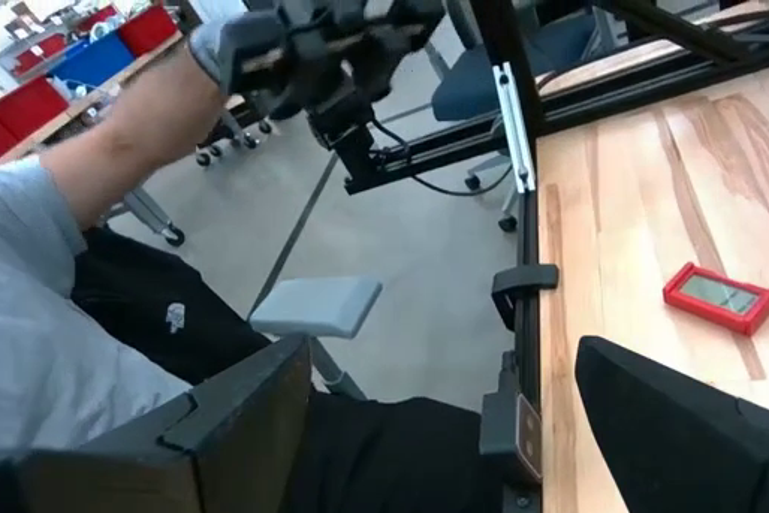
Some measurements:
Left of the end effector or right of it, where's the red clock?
right
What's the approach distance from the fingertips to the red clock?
211 mm
